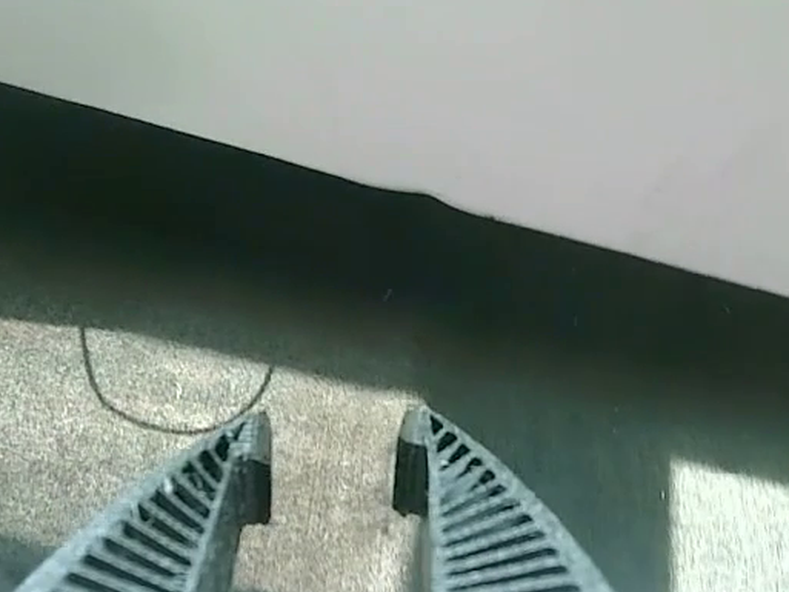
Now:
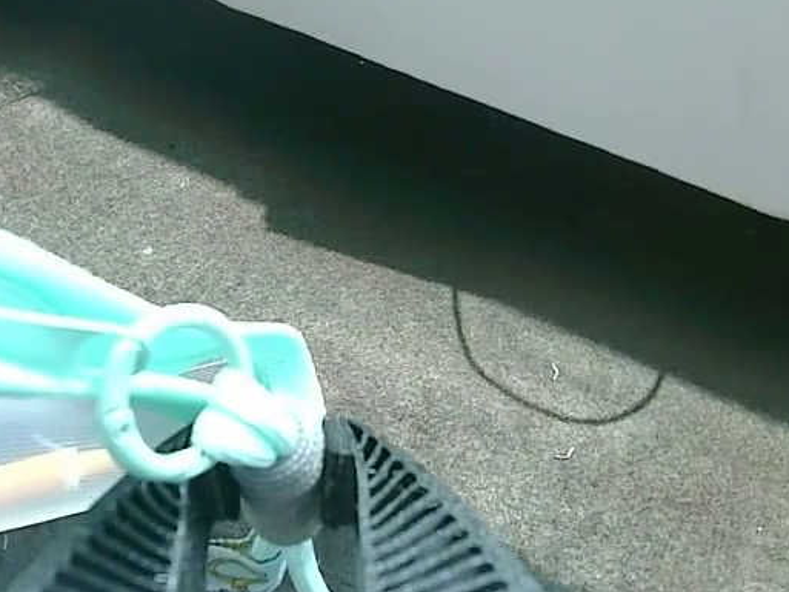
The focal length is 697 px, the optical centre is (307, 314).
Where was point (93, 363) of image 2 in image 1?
out of view
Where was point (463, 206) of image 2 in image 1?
[90, 237]
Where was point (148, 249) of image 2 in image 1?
out of view
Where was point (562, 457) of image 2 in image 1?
hidden
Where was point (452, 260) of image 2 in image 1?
[81, 297]
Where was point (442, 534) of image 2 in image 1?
on the gripper
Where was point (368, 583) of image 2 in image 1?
on the gripper
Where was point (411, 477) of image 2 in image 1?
on the gripper
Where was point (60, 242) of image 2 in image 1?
out of view
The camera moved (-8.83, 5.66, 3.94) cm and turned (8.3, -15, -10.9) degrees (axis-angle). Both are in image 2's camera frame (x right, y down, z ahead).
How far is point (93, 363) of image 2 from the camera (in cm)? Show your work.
Same point in image 1: out of view, so can't triangulate
Depth by eye ~ 10.7 cm
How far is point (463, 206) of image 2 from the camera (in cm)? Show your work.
Same point in image 1: (90, 237)
Lens distortion: small
With the camera's turn undone = (90, 237) rotated by (-8.3, 15, 10.9) degrees = (287, 319)
Disparity in x = 287 - 463 = -176 px
Pixels from centre = 287 - 307 = -20 px
Depth = (focal length * move right - pixels from centre * move ahead) / disparity = (697 * (-8.83) - (-20) * 3.94) / (-176) = (-6154.51 - (-78.8)) / (-176) = -6075.71 / (-176) = 34.5 cm
